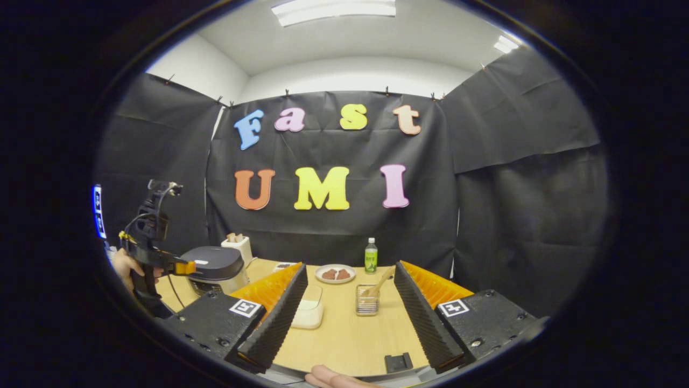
Taking depth into account, the spot at pixel [426, 150] and the spot at pixel [372, 161] are 40 centimeters apart.
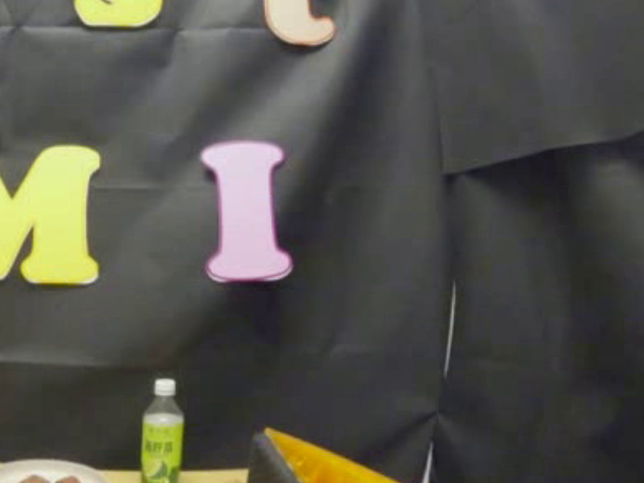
Taking depth into account, the spot at pixel [535, 93] and the spot at pixel [95, 339] are 101 centimeters apart.
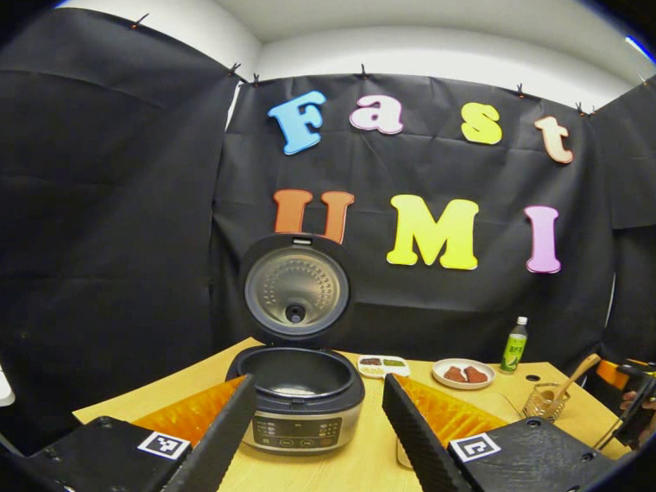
Taking depth into account, the spot at pixel [348, 429] and the spot at pixel [326, 277] are 29 centimeters apart.
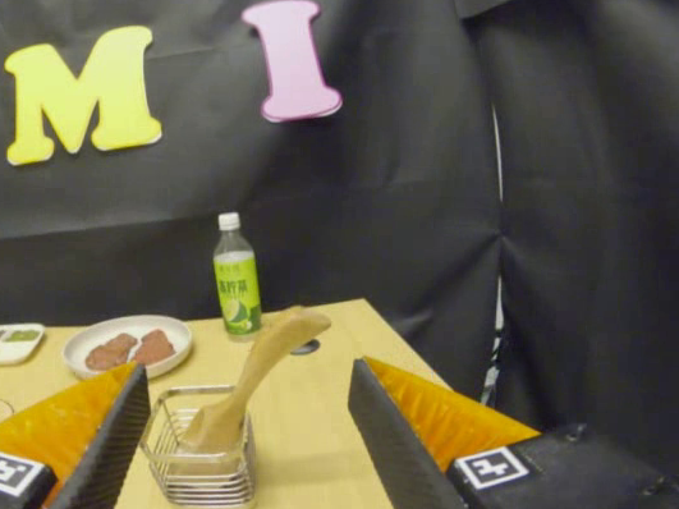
Taking depth into account, the spot at pixel [322, 461] and the light brown wooden spoon at pixel [255, 377] are 16 centimeters apart.
